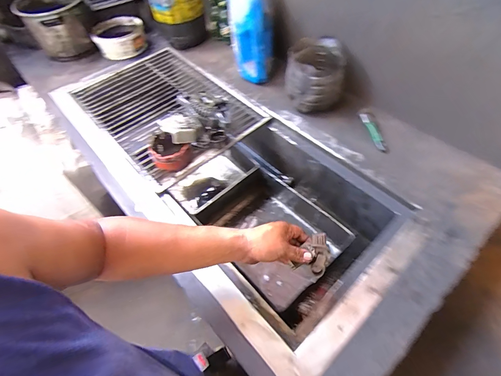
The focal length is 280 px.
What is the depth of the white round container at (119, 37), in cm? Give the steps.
Opposite edges: (90, 37), (147, 38)
Actual size across the line of sight ≈ 22.7 cm
Size in pixels = √((147 - 90)² + (38 - 37)²) = 57 px
Distance from the camera = focal length × actual size / size in pixels = 280 × 22.7 / 57 = 111.5 cm
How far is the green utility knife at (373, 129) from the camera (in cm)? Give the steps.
Opposite edges: (363, 111), (385, 152)
Actual size across the line of sight ≈ 13.3 cm
Size in pixels = √((385 - 363)² + (152 - 111)²) = 47 px
Distance from the camera = focal length × actual size / size in pixels = 280 × 13.3 / 47 = 79.2 cm
